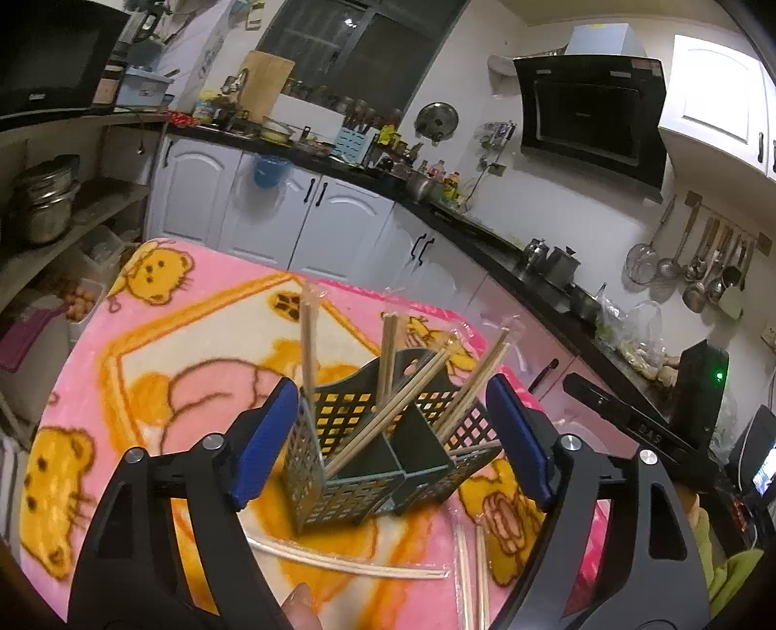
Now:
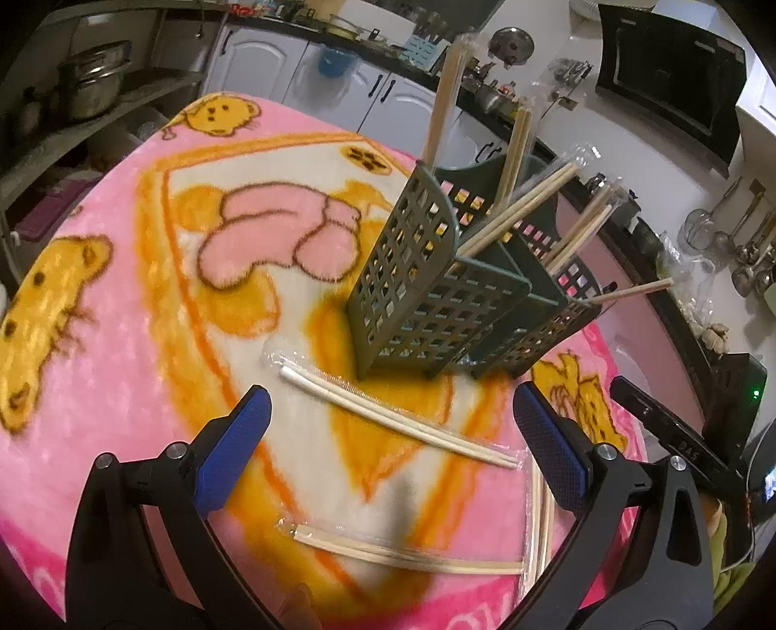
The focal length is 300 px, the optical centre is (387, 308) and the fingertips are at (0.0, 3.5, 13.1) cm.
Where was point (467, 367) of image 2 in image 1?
[387, 511]
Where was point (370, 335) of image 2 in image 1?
[298, 507]
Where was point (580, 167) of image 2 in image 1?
[455, 350]
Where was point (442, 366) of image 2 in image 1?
[363, 516]
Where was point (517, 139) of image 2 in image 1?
[388, 343]
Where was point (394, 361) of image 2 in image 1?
[321, 522]
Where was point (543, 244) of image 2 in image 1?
[443, 398]
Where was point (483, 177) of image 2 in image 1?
[363, 379]
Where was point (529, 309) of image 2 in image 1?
[420, 478]
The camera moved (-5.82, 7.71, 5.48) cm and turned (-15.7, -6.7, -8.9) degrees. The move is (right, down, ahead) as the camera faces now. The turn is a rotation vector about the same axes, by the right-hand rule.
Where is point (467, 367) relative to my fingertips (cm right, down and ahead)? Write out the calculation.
In image 1: (387, 511)
Lens distortion: too large to triangulate
Estimated depth ≈ 23.2 cm
Right of the camera ≈ 6.5 cm
Down from the camera ≈ 4.7 cm
From the fingertips = (right, down, depth) − fingertips = (6.5, 4.7, 23.2) − (0.0, 3.5, 13.1) = (6.5, 1.2, 10.1) cm
Would the fingertips close on that exact spot? no
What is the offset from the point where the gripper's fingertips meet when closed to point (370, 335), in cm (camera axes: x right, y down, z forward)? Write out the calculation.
In image 1: (298, 507)
Lens distortion: too large to triangulate
Estimated depth ≈ 18.9 cm
Right of the camera = (x − centre x) × depth ÷ focal length = (370 − 387) × 18.9 ÷ 300 = -1.1 cm
Down from the camera = (y − centre y) × depth ÷ focal length = (335 − 308) × 18.9 ÷ 300 = 1.7 cm
From the fingertips = (right, down, depth) − fingertips = (-1.1, 1.7, 18.9) − (0.0, 3.5, 13.1) = (-1.1, -1.8, 5.8) cm
Would the fingertips close on that exact spot? no
